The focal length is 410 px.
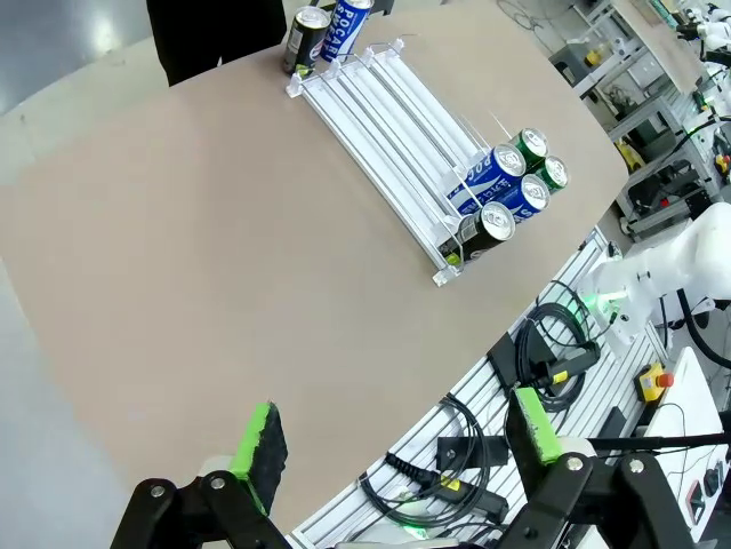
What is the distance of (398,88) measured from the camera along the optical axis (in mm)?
661

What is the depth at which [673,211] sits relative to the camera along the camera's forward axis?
76.85 inches

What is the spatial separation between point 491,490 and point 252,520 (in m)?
0.737

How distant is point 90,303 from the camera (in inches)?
16.67

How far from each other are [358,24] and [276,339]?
484 millimetres

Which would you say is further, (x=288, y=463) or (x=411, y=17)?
(x=411, y=17)

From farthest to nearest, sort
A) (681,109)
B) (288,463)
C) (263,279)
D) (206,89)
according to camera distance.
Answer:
(681,109) → (206,89) → (263,279) → (288,463)

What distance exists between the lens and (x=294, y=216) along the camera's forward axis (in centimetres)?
54.2

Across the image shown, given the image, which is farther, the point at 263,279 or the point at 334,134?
the point at 334,134

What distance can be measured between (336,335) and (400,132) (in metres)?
0.340

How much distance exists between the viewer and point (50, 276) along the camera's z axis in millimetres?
410

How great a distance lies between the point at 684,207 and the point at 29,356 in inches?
121.20

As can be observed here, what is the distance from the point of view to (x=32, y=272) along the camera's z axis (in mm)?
401

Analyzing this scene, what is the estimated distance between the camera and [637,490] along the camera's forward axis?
0.073m

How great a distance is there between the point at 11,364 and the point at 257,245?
978mm

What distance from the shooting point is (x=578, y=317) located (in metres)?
0.874

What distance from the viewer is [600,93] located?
2.668 m

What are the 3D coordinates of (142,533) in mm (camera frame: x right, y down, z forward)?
(-56, 64, 79)

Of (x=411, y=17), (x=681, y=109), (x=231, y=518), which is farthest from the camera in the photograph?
(x=681, y=109)

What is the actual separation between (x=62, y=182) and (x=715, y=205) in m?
1.163

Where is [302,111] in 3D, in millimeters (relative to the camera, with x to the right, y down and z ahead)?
(-96, -254, 588)

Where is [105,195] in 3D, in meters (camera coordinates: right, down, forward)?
(-0.338, -0.110, 0.459)
